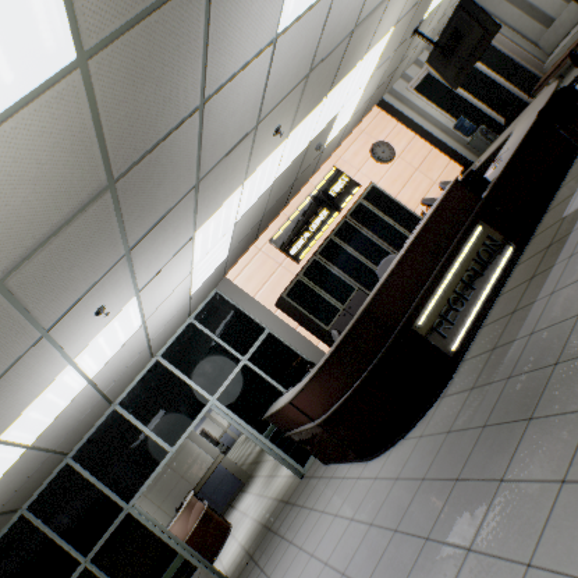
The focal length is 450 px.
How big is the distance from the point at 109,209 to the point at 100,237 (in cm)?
27

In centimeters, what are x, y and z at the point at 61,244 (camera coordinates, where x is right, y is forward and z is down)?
(-157, 299, -30)

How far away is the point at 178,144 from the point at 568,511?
11.5 ft

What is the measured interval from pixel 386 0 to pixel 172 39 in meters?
4.59

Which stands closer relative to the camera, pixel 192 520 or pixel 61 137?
pixel 61 137

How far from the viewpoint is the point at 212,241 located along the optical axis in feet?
20.3

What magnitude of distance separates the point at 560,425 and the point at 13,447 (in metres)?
5.00

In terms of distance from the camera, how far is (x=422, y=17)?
30.1ft

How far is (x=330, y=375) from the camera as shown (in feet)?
15.9

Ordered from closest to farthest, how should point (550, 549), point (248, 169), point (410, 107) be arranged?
point (550, 549) < point (248, 169) < point (410, 107)

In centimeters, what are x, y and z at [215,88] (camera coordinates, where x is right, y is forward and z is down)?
(-59, 359, -154)

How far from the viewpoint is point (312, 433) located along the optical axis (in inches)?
231

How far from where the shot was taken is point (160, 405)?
7299mm

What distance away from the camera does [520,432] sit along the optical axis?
10.3 ft

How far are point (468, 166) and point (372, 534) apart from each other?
8.54 metres

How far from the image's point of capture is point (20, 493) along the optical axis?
5.69 m

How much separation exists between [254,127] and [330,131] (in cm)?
388

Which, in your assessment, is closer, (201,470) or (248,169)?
(248,169)

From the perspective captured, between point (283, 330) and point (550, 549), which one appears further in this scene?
point (283, 330)

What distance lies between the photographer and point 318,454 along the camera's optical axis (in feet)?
21.5

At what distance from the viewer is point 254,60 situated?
153 inches

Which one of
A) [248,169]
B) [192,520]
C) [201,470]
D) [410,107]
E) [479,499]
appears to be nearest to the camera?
[479,499]

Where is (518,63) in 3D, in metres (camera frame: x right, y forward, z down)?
(6.14, 13.17, -6.01)
